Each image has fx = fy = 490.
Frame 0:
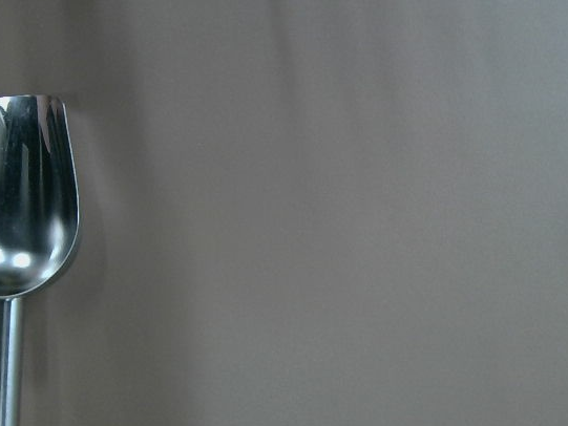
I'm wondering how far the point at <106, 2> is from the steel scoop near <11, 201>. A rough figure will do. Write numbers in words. one hundred sixty-three millimetres
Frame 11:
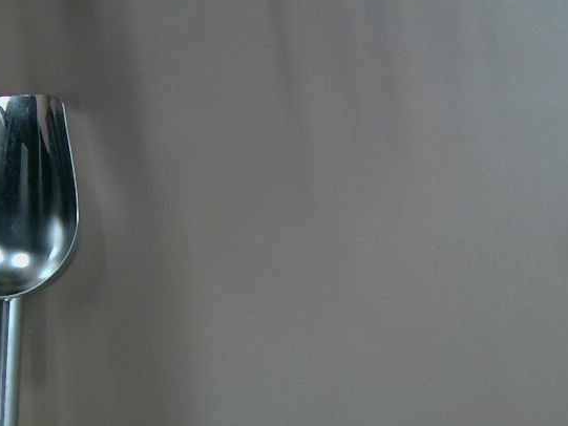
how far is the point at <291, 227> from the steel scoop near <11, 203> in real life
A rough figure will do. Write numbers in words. one hundred ninety-nine millimetres
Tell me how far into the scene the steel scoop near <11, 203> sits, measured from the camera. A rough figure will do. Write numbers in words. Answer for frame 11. three hundred thirty-four millimetres
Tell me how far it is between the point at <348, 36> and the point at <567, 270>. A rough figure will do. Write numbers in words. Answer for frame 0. two hundred forty millimetres
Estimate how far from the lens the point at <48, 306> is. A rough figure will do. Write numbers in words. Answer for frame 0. three hundred sixty-one millimetres
